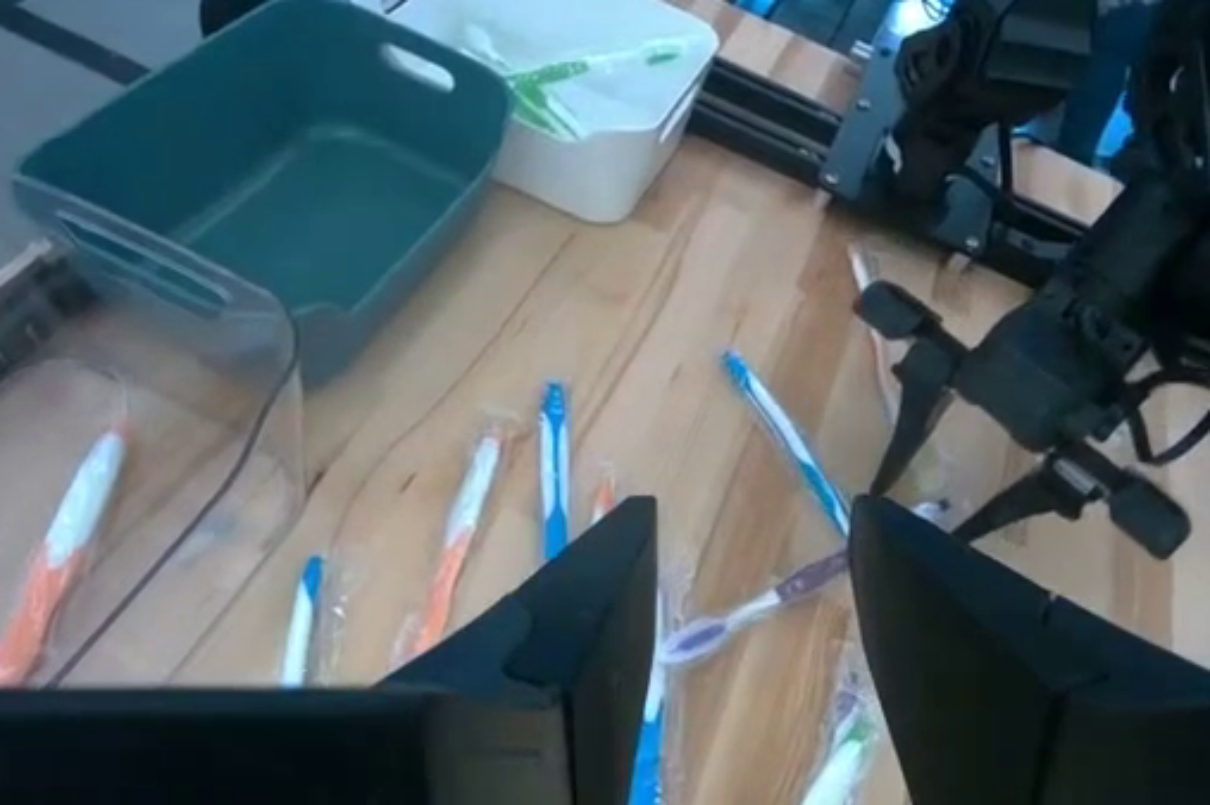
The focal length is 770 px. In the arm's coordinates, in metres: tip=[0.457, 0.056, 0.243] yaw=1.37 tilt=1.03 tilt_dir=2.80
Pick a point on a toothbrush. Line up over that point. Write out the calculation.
Toothbrush: at (79, 515)
Where the gripper would land: below the image
Offset right in the image ≈ -0.213 m
Offset up in the image ≈ 0.093 m
Image right, in the arm's axes = (cos(yaw), sin(yaw)) = (cos(1.37), sin(1.37)) = (0.199, 0.980)
Image up, in the arm's axes = (-sin(yaw), cos(yaw)) = (-0.980, 0.199)
Move = offset right × image right + offset up × image up = -0.213 × (0.199, 0.980) + 0.093 × (-0.980, 0.199) = (-0.134, -0.190) m
Goal = tip + move = (0.457, 0.056) + (-0.134, -0.190) = (0.323, -0.134) m
Length of the move = √((-0.134)² + (-0.190)²) = 0.232 m
Already lined up (within 0.02 m)? 0.232 ≥ 0.02, so no
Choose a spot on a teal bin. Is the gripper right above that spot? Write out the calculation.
Teal bin: at (291, 153)
Where the gripper would land: below the image
Offset right in the image ≈ -0.204 m
Offset up in the image ≈ 0.332 m
Image right, in the arm's axes = (cos(yaw), sin(yaw)) = (cos(1.37), sin(1.37)) = (0.199, 0.980)
Image up, in the arm's axes = (-sin(yaw), cos(yaw)) = (-0.980, 0.199)
Move = offset right × image right + offset up × image up = -0.204 × (0.199, 0.980) + 0.332 × (-0.980, 0.199) = (-0.366, -0.134) m
Goal = tip + move = (0.457, 0.056) + (-0.366, -0.134) = (0.091, -0.078) m
Length of the move = √((-0.366)² + (-0.134)²) = 0.390 m
Lined up (within 0.02 m)? 0.390 ≥ 0.02, so no
